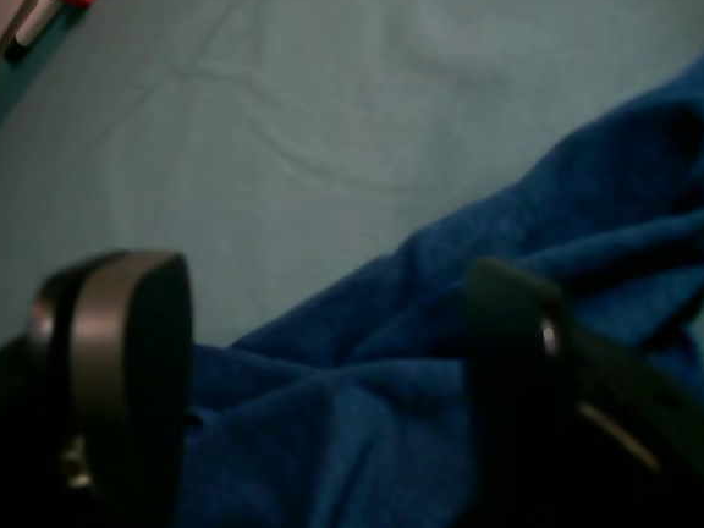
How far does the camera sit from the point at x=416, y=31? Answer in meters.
0.247 m
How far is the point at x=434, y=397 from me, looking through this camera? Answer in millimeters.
162 mm
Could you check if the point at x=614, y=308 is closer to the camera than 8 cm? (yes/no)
no
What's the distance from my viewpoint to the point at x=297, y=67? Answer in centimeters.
29.7 cm
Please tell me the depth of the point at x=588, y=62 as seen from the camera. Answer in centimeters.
19.2 cm
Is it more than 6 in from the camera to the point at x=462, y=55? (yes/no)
yes
